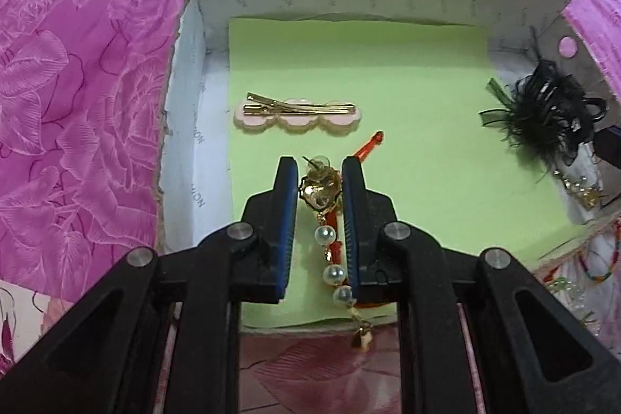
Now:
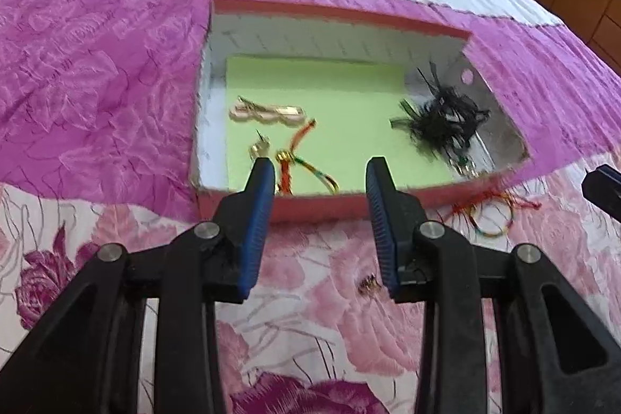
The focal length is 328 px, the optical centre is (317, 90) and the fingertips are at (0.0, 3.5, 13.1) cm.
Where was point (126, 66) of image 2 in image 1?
[80, 50]
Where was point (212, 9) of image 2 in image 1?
out of view
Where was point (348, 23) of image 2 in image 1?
out of view
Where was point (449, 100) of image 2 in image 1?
[557, 83]
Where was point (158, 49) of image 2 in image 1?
[128, 17]
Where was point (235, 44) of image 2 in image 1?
[240, 1]
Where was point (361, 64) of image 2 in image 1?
[434, 25]
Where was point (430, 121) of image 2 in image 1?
[529, 111]
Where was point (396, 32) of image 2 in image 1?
out of view
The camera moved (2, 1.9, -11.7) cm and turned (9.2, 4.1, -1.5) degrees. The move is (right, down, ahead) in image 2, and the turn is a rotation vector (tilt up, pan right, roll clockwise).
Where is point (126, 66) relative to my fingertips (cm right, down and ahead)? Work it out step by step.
Match in image 1: (80, 50)
Lens distortion: too large to triangulate
Estimated depth ≈ 28.2 cm
Right of the camera ≈ -18.7 cm
Down from the camera ≈ -2.3 cm
Offset = (right, down, depth) - fingertips = (-18.7, -2.3, 28.2) - (0.0, 3.5, 13.1) = (-18.7, -5.8, 15.1) cm
Would the fingertips close on that exact spot? no
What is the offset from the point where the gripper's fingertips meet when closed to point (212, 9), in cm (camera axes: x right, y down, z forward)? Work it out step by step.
Match in image 1: out of view, so can't triangulate
Estimated depth ≈ 26.3 cm
Right of the camera ≈ -8.9 cm
Down from the camera ≈ -6.9 cm
Offset = (right, down, depth) - fingertips = (-8.9, -6.9, 26.3) - (0.0, 3.5, 13.1) = (-8.9, -10.4, 13.2) cm
Would the fingertips close on that exact spot? no
